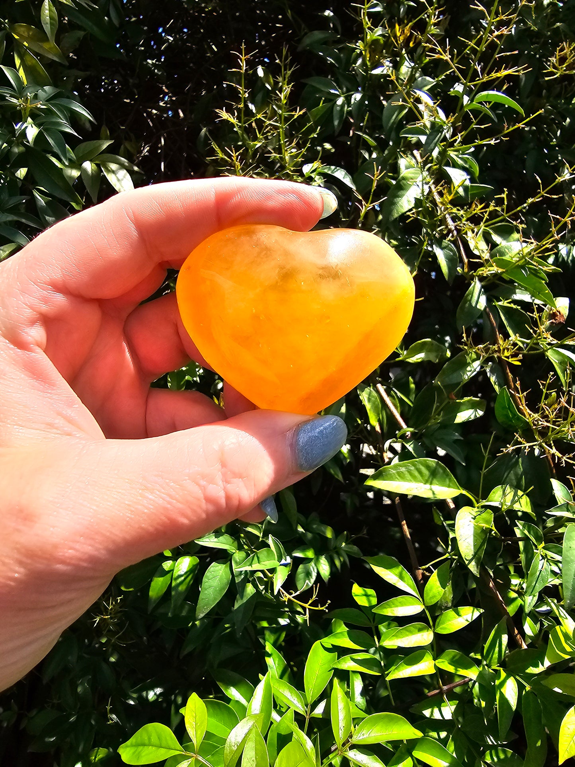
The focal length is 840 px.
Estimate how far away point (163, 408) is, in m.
0.266
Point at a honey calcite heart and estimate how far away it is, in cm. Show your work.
Pixel: (293, 311)
Edge pixels: (178, 304), (411, 314)
Size in pixels = √((411 − 178)² + (314 − 304)²) = 233 px
Actual size ≈ 6.1 cm
Depth = focal length × actual size / size in pixels = 840 × 6.1 / 233 = 22.0 cm
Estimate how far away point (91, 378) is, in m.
0.263
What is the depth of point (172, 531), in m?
0.210
